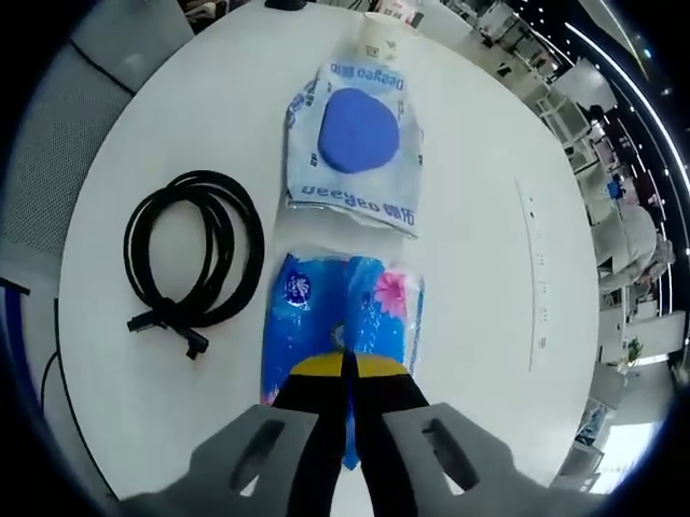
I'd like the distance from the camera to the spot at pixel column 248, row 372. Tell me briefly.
Roughly 12.9 cm.
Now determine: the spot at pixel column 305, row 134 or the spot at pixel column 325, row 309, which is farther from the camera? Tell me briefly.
The farther one is the spot at pixel column 305, row 134.
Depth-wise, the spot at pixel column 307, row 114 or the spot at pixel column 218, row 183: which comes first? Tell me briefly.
I'd say the spot at pixel column 218, row 183.
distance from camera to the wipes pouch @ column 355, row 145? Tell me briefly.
I'd estimate 18.1 cm.
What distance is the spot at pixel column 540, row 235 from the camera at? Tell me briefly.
It's roughly 27.3 cm from the lens.
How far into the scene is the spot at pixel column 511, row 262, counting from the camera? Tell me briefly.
Close to 23.0 cm.
